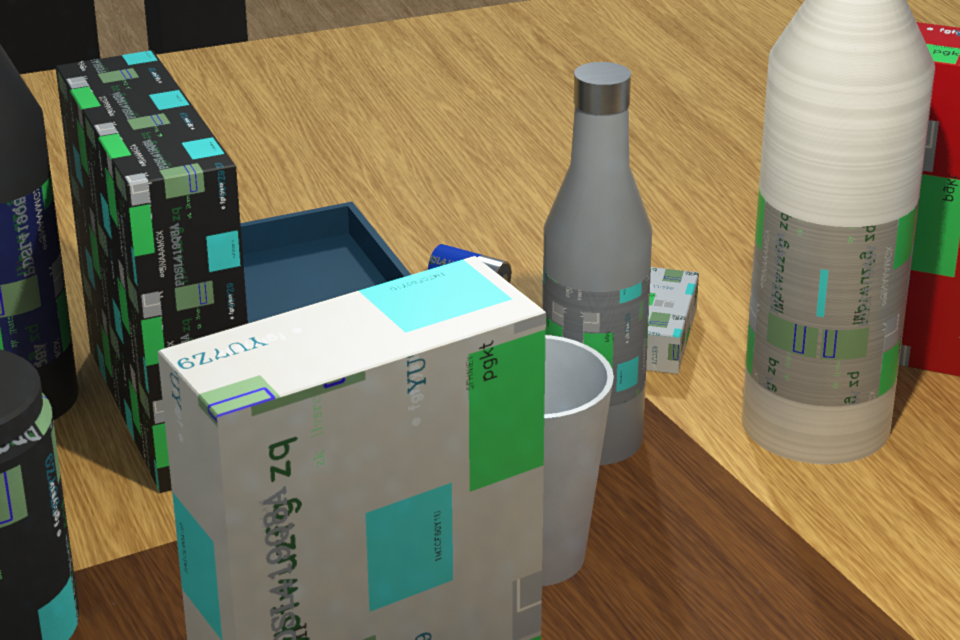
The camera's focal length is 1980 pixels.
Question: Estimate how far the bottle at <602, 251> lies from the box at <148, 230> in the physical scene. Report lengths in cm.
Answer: 24

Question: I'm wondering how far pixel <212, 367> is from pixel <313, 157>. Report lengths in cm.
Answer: 70

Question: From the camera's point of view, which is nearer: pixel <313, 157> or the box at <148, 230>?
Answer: box at <148, 230>

